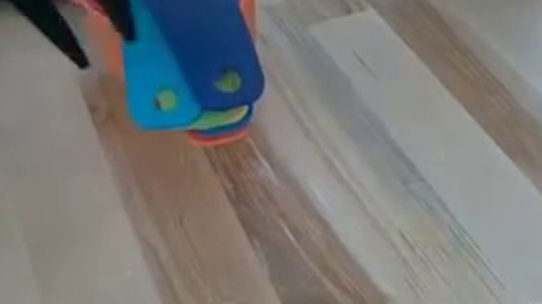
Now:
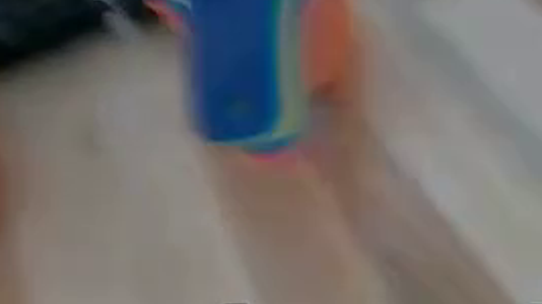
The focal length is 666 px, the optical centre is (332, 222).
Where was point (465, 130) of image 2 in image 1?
[342, 140]
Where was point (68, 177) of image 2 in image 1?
out of view
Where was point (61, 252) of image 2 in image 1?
out of view
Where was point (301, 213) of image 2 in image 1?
[193, 197]
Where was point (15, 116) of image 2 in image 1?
out of view
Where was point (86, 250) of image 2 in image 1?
out of view
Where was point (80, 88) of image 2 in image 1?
out of view
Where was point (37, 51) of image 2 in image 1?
out of view
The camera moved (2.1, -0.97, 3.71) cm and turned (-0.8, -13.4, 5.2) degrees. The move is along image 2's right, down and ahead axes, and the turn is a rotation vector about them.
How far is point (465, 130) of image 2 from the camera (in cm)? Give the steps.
Match in image 1: (342, 140)
Lens distortion: small
Without the rotation = (342, 140) rotated by (0.8, 13.4, -5.2) degrees = (493, 120)
Parallax in x = 493 - 465 = 28 px
Pixels from centre = 493 - 332 = 161 px
Depth = (focal length * move right - pixels from centre * move ahead) / parallax = (666 * 2.1 - 161 * 3.71) / 28 = (1398.6 - 597.31) / 28 = 801.29 / 28 = 28.6 cm
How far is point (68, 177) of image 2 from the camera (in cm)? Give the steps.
Match in image 1: out of view, so can't triangulate
Estimated depth ≈ 32.9 cm
